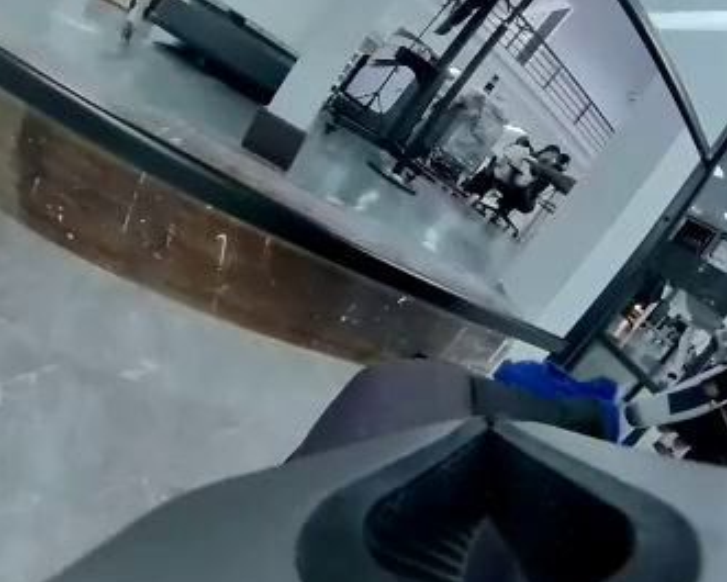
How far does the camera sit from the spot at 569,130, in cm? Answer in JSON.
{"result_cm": 332.9}
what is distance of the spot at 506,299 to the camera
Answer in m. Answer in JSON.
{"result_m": 0.968}
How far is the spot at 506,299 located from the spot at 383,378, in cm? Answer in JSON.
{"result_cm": 83.1}
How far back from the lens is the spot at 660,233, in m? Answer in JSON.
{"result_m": 0.399}
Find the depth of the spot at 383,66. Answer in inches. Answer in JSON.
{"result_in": 108.2}
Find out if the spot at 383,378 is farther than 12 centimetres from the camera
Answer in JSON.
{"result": true}
